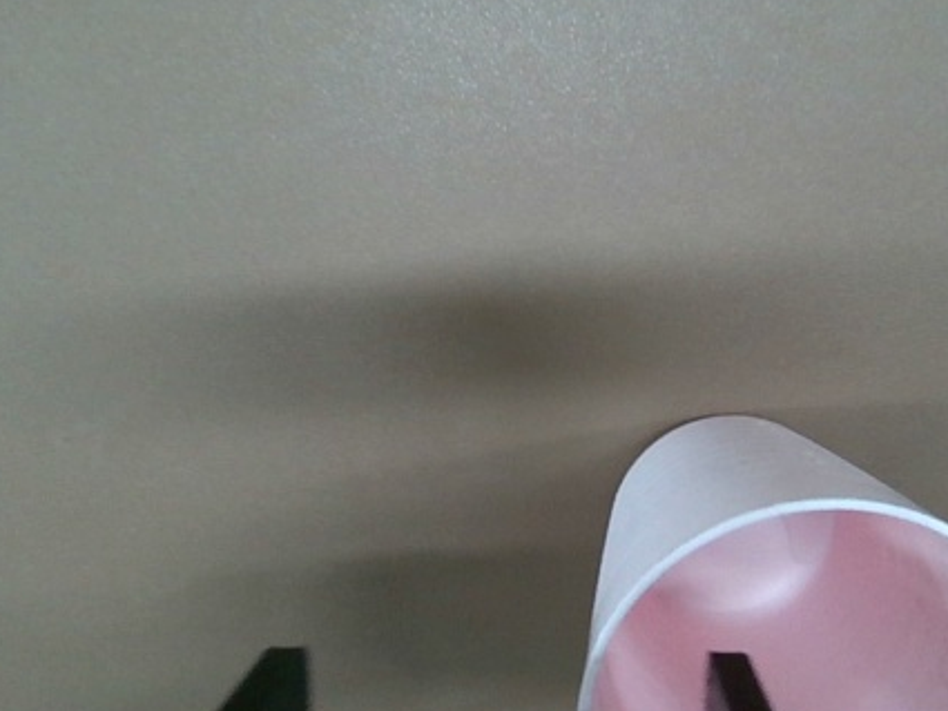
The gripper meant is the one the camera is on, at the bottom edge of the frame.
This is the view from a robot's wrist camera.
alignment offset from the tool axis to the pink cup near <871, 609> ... 0.078m right, 0.005m up
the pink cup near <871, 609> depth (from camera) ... 0.190m
